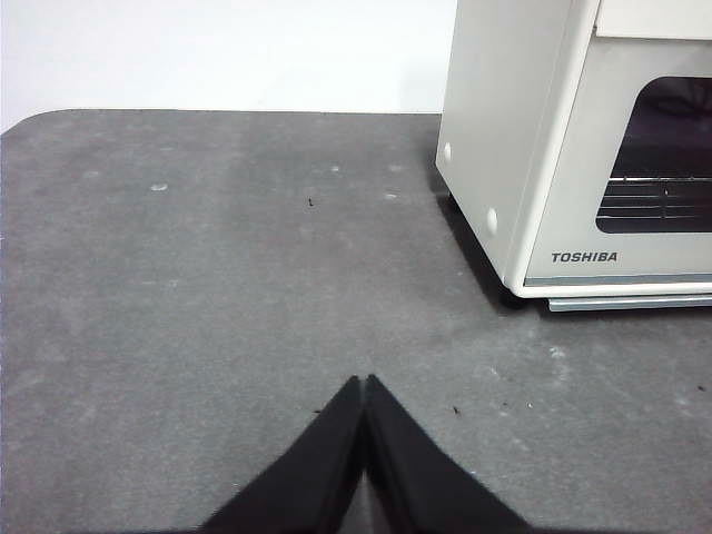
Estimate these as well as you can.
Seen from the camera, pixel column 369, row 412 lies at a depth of 4.0 inches.
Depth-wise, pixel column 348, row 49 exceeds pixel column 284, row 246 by 9.9 inches.
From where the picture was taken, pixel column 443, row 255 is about 15.7 inches away.
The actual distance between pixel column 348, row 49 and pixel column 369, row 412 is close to 24.9 inches.
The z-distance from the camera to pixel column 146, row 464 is 9.2 inches.
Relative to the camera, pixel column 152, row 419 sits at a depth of 10.0 inches.
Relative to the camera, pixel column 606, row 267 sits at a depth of 12.1 inches.
